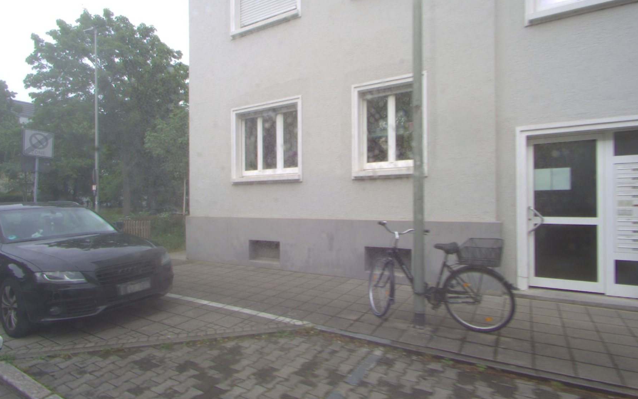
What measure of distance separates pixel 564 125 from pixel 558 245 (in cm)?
161

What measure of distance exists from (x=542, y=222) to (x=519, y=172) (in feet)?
2.54

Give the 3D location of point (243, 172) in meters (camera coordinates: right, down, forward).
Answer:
(-1.71, -0.58, 7.82)

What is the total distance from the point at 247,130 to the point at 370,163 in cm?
330

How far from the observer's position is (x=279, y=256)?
7287 millimetres

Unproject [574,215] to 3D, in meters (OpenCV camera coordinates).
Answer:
(3.55, 0.21, 4.94)

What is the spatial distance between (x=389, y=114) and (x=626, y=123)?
124 inches

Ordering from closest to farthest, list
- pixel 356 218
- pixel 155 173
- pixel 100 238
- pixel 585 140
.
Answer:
1. pixel 100 238
2. pixel 585 140
3. pixel 356 218
4. pixel 155 173

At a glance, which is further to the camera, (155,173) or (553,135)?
(155,173)

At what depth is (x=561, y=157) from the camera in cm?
504

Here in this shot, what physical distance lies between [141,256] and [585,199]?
235 inches

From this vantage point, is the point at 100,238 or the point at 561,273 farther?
the point at 561,273

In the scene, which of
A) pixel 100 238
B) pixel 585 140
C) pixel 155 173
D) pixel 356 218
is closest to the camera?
pixel 100 238

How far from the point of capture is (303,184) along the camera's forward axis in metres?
6.78

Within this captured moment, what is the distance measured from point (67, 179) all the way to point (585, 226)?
166 ft

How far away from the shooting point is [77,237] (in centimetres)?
457

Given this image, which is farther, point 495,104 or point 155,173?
point 155,173

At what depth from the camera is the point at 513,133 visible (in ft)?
16.9

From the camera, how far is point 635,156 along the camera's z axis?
4.63 metres

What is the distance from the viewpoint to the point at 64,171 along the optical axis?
35.0 meters

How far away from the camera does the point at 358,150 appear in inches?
245

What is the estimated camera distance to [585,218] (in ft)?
15.8

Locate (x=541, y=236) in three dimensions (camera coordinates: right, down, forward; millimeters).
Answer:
(3199, 511, 5098)
